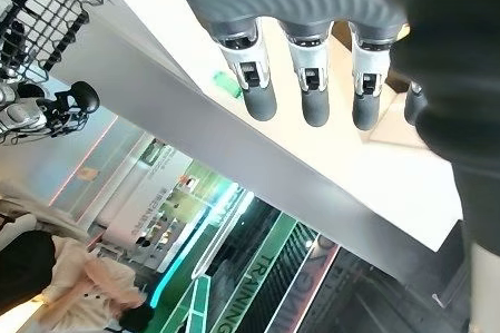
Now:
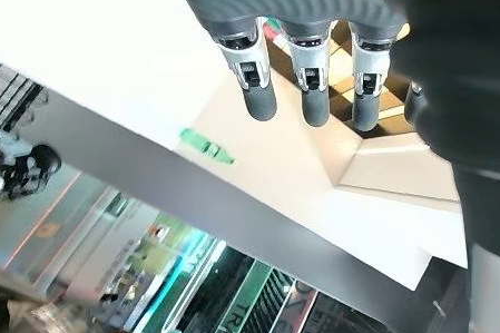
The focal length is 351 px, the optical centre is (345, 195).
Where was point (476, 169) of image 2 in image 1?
on the gripper
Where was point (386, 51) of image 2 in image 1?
on the gripper
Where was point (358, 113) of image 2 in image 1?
on the gripper
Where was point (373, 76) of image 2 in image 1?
on the gripper
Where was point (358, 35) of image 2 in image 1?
on the gripper
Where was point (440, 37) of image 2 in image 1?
on the gripper
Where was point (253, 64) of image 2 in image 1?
on the gripper
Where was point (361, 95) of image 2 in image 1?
on the gripper
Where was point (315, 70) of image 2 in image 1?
on the gripper
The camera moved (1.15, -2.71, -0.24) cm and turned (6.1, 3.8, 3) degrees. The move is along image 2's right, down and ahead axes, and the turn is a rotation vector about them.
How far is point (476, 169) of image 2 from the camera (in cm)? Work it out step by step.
Same point in image 1: it moves with the camera, so can't triangulate
Estimated depth ≈ 6.8 cm
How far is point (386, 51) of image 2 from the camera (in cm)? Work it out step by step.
Same point in image 1: it moves with the camera, so can't triangulate
Estimated depth ≈ 15.1 cm
